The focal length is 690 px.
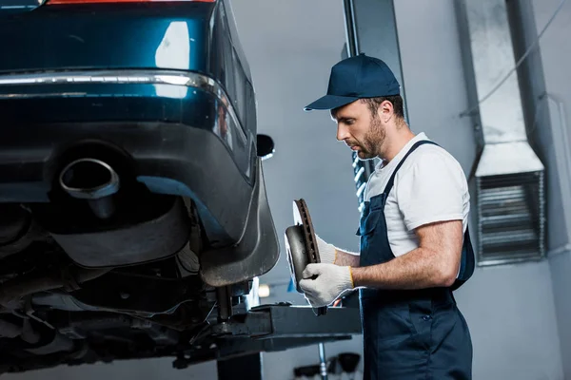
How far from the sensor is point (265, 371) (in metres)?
5.50

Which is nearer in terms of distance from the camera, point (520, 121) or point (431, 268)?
point (431, 268)

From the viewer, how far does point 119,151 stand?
45.2 inches

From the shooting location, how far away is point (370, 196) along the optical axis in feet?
6.92

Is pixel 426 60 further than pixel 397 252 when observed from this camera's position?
Yes

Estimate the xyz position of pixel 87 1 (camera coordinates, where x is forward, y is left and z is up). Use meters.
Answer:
(1.22, 0.35, 0.33)

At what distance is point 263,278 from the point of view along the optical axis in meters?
5.55

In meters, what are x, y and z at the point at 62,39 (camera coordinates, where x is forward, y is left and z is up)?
(1.17, 0.38, 0.25)

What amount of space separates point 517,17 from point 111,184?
5480 mm

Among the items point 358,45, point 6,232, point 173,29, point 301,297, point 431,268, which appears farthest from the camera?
point 301,297

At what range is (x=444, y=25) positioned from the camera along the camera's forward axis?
6.05 m

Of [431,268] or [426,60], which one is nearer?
[431,268]

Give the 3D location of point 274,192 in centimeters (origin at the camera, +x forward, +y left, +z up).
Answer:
(572, 9, -2)

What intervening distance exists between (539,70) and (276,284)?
2747mm

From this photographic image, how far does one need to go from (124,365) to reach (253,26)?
3020 mm

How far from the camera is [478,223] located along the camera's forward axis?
561cm

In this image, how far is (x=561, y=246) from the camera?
5.47 meters

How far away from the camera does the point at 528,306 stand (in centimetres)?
561

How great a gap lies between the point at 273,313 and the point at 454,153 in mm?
3395

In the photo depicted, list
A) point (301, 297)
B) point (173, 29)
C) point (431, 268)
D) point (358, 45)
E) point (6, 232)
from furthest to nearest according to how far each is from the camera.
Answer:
point (301, 297) > point (358, 45) > point (431, 268) > point (6, 232) > point (173, 29)

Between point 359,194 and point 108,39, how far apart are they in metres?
2.83

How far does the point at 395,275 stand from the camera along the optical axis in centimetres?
179

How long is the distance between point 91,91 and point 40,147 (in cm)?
12
